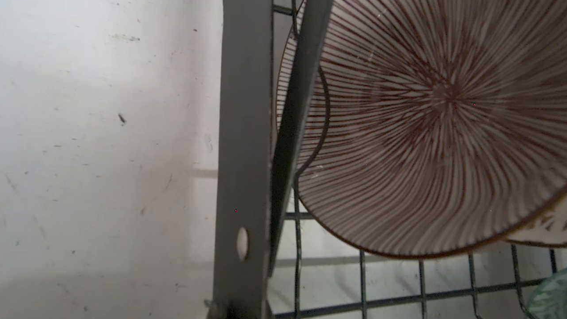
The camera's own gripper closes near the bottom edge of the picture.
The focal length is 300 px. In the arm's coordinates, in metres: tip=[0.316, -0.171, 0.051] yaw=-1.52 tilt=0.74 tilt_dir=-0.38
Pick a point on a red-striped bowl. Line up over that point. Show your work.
Red-striped bowl: at (460, 86)
Spot straight below the gripper: (201, 280)
Gap right in the picture ≈ 0.084 m
Gap up in the picture ≈ 0.073 m
Picture right, in the arm's axes = (cos(yaw), sin(yaw)) = (cos(-1.52), sin(-1.52)) = (0.051, -0.999)
Picture up, in the arm's axes = (-sin(yaw), cos(yaw)) = (0.999, 0.051)
Move = gap right * picture right + gap up * picture up = 0.084 * (0.051, -0.999) + 0.073 * (0.999, 0.051) = (0.077, -0.080) m
New position = tip + move = (0.316, -0.171) + (0.077, -0.080) = (0.393, -0.251) m
Distance to move = sqrt(0.077^2 + (-0.080)^2) = 0.111 m
Lined up already (within 0.02 m)? 0.111 >= 0.02, so no
